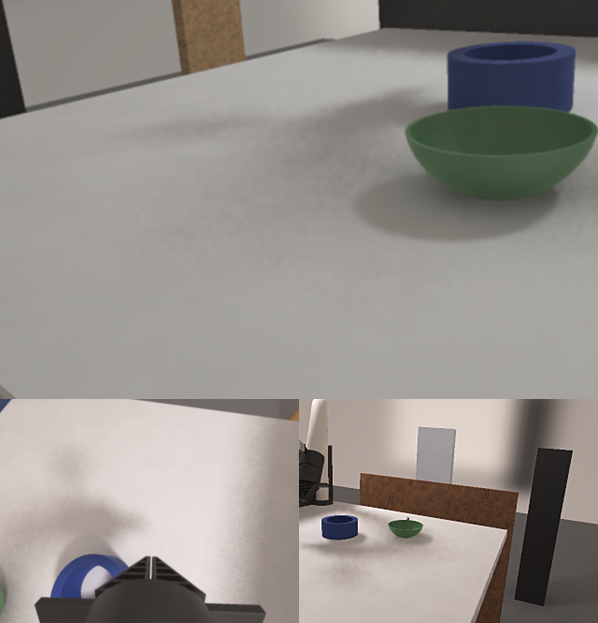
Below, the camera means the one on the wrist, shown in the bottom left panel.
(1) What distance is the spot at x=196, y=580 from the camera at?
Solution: Close to 21.3 cm.
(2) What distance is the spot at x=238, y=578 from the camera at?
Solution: Close to 20.7 cm.
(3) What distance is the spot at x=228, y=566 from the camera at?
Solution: Close to 21.4 cm.
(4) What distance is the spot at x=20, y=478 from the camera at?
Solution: Close to 32.6 cm.
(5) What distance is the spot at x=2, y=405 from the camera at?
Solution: Close to 100.3 cm.
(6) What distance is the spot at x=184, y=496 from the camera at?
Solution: Close to 26.5 cm.
